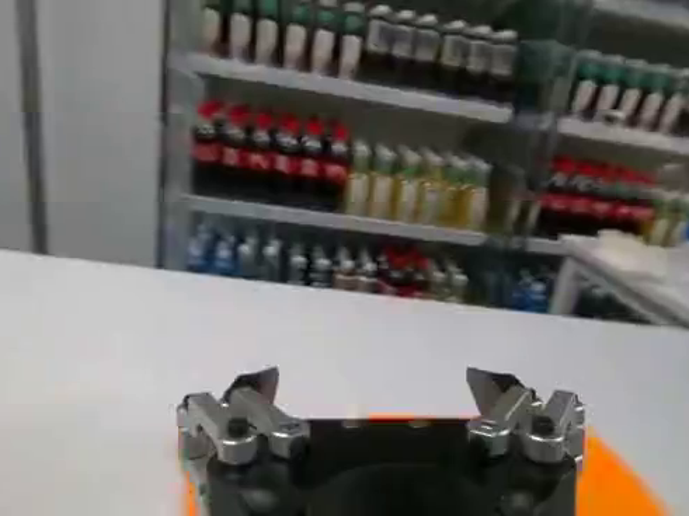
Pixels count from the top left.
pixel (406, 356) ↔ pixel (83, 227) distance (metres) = 1.77
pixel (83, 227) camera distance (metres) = 1.86
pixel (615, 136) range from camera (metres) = 1.37
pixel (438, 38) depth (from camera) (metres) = 1.26
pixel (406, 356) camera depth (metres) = 0.49
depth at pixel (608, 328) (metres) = 0.65
